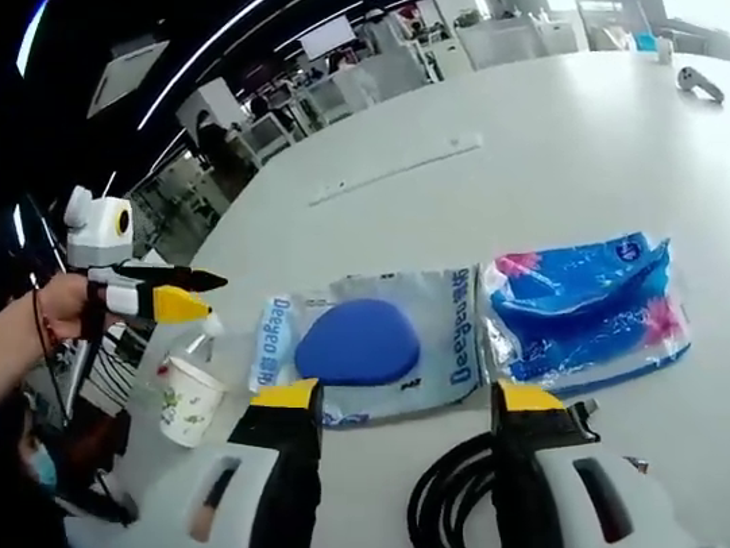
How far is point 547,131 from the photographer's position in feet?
1.00

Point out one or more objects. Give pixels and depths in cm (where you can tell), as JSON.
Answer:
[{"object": "black cable coil", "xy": [459, 518]}, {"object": "blue pad bag", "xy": [363, 344], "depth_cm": 21.8}, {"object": "cup", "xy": [190, 398], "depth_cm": 23.2}, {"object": "blue tissue pack", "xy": [586, 308], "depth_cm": 12.8}]

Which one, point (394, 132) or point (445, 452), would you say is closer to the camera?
point (445, 452)

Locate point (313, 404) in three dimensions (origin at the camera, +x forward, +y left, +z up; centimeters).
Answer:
(9.1, 1.9, -4.5)

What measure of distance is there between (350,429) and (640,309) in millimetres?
217

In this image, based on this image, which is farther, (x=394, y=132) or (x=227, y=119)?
(x=227, y=119)

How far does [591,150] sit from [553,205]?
0.411 feet

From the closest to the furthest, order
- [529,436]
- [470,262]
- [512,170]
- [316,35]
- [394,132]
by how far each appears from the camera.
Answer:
[529,436] < [470,262] < [512,170] < [394,132] < [316,35]

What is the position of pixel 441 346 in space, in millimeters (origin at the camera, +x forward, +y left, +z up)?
(186, -52, -50)

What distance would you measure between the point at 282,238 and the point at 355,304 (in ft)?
0.84

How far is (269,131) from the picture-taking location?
2.56 meters

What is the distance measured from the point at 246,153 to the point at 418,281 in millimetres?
3513

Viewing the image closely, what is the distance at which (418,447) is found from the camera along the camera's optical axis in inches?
6.11

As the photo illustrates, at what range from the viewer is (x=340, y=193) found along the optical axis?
0.46m

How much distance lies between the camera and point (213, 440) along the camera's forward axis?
0.784 feet

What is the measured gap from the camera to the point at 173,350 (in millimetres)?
289

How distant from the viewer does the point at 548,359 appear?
14.0 centimetres

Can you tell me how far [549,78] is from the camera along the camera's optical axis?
1.426ft
